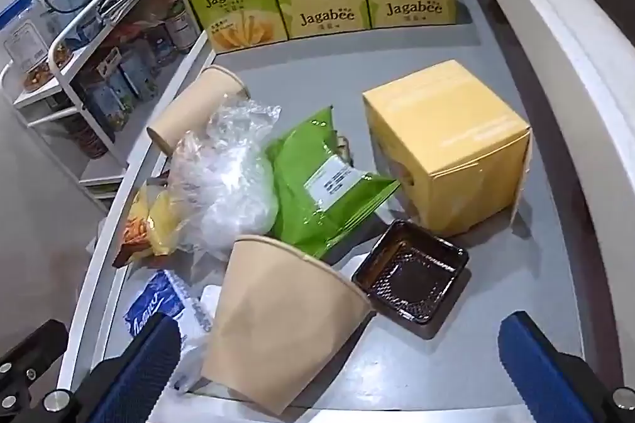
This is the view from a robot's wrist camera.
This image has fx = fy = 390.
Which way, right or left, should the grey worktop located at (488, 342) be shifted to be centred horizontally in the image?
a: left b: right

a

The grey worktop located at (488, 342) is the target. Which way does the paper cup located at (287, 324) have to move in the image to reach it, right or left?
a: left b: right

b

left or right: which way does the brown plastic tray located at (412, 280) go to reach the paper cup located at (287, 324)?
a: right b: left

b

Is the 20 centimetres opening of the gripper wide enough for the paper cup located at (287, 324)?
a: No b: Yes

b

